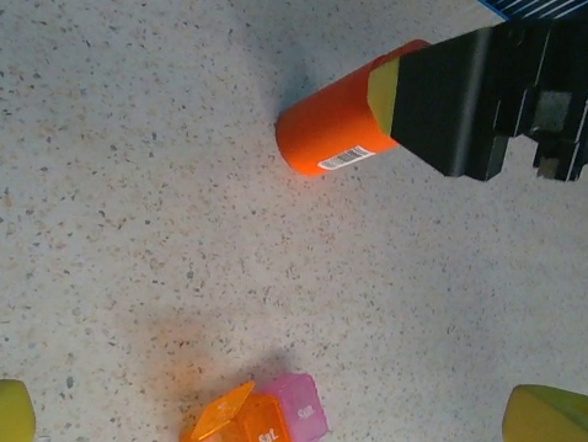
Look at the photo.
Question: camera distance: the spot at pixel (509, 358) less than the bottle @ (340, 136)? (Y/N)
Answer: N.

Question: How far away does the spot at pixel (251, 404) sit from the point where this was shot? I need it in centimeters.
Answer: Around 26.1 cm.

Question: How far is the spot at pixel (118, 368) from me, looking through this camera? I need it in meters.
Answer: Around 0.239 m.

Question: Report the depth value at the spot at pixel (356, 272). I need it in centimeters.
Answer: Around 36.3 cm.

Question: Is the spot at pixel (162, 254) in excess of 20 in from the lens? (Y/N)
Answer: N.

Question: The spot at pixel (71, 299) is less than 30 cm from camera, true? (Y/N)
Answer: Y.

